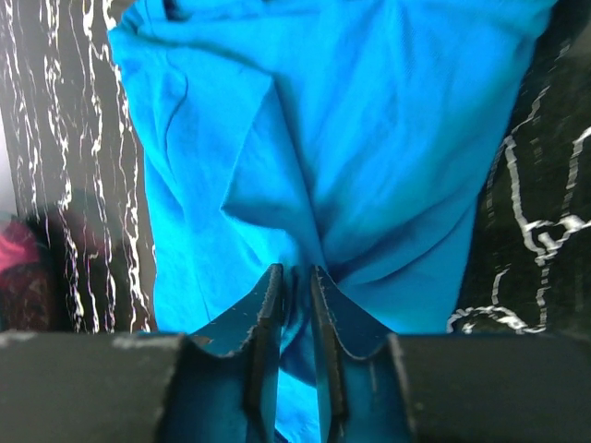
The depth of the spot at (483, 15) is 90 millimetres.
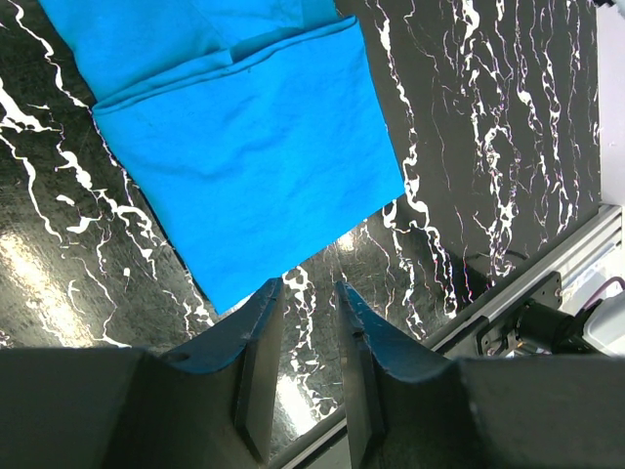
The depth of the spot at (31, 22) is 241 millimetres.
